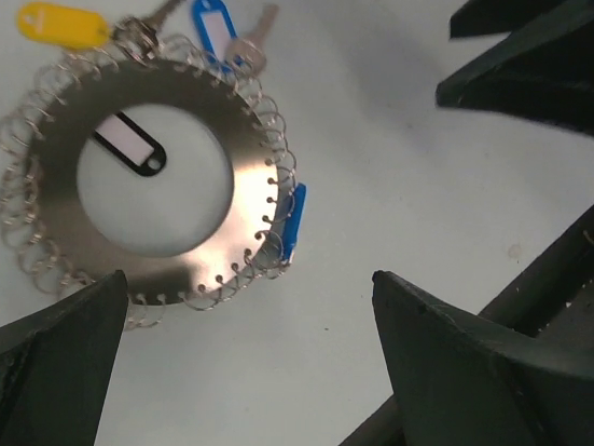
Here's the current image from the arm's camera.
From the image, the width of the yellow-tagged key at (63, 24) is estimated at 0.9 inches.
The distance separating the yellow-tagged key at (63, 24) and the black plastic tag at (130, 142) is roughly 2.9 inches.
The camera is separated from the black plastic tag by 9.4 inches.
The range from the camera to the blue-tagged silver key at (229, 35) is 10.2 inches.
